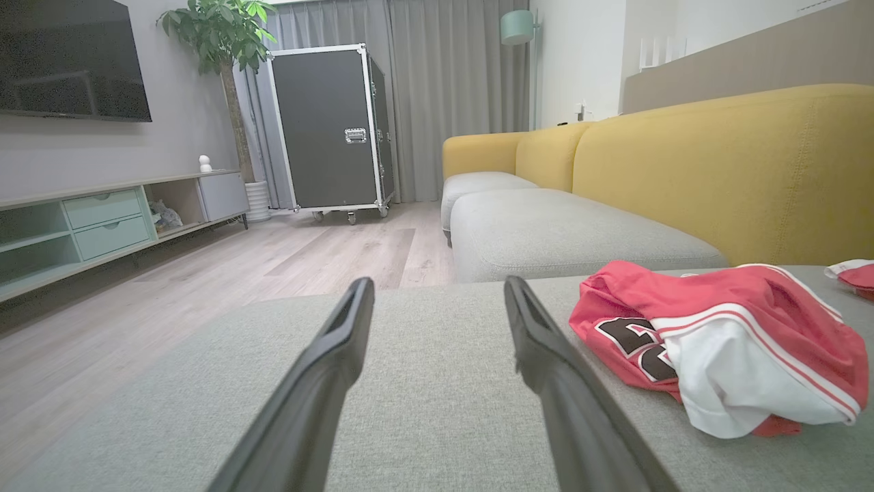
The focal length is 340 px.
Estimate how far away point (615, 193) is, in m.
1.28
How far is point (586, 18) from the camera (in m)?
2.12
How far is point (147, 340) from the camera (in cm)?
115.9
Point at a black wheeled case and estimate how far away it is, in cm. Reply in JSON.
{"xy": [327, 130], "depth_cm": 254.3}
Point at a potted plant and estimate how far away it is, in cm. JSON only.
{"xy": [218, 26], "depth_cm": 253.7}
